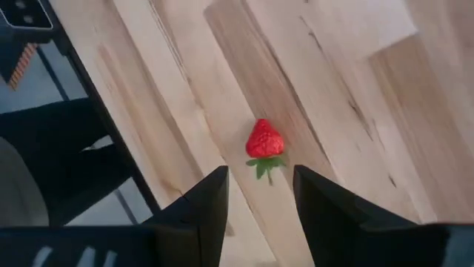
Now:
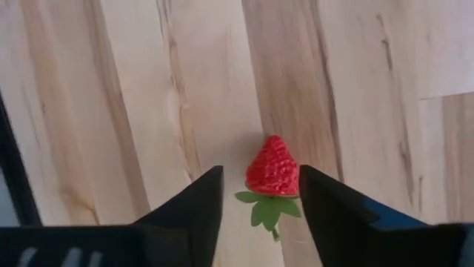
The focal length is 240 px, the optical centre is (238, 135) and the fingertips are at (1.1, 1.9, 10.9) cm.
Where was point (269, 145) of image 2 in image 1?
[258, 126]
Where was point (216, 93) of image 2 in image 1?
[221, 102]
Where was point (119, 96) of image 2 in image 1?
[172, 119]
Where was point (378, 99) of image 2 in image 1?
[321, 74]
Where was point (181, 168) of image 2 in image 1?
[216, 154]
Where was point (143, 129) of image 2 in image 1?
[190, 136]
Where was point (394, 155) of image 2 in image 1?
[347, 110]
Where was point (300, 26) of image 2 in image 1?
[254, 43]
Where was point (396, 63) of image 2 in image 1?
[323, 45]
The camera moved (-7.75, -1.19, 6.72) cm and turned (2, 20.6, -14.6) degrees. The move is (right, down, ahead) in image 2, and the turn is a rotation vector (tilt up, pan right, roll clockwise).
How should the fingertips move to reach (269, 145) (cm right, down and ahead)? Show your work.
Same point in image 1: (258, 126)
Lens distortion: small
Without the rotation = (258, 126) rotated by (-2, -20.6, 14.6) degrees = (172, 128)
Shift in x = 172 − 269 = -97 px
Pixels from centre = 172 − 238 = -66 px
Depth = (focal length × move right − pixels from centre × move ahead) ÷ shift = (240 × (-7.75) − (-66) × 6.72) ÷ (-97) = (-1860 − (-443.52)) ÷ (-97) = -1416.48 ÷ (-97) = 14.6 cm
Right of the camera = (x − centre x) × depth ÷ focal length = (269 − 238) × 14.6 ÷ 240 = 1.9 cm
Down from the camera = (y − centre y) × depth ÷ focal length = (145 − 135) × 14.6 ÷ 240 = 0.6 cm
From the fingertips = (right, down, depth) − fingertips = (1.9, 0.6, 14.6) − (1.1, 1.9, 10.9) = (0.8, -1.3, 3.7) cm
Between the fingers? no
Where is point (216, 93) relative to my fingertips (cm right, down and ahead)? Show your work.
Same point in image 1: (221, 102)
Lens distortion: small
Without the rotation = (221, 102) rotated by (-2, -20.6, 14.6) degrees = (138, 93)
Shift in x = 138 − 216 = -78 px
Pixels from centre = 138 − 238 = -100 px
Depth = (focal length × move right − pixels from centre × move ahead) ÷ shift = (240 × (-7.75) − (-100) × 6.72) ÷ (-78) = (-1860 − (-672)) ÷ (-78) = -1188 ÷ (-78) = 15.2 cm
Right of the camera = (x − centre x) × depth ÷ focal length = (216 − 238) × 15.2 ÷ 240 = -1.4 cm
Down from the camera = (y − centre y) × depth ÷ focal length = (93 − 135) × 15.2 ÷ 240 = -2.7 cm
From the fingertips = (right, down, depth) − fingertips = (-1.4, -2.7, 15.2) − (1.1, 1.9, 10.9) = (-2.5, -4.6, 4.3) cm
Between the fingers? no
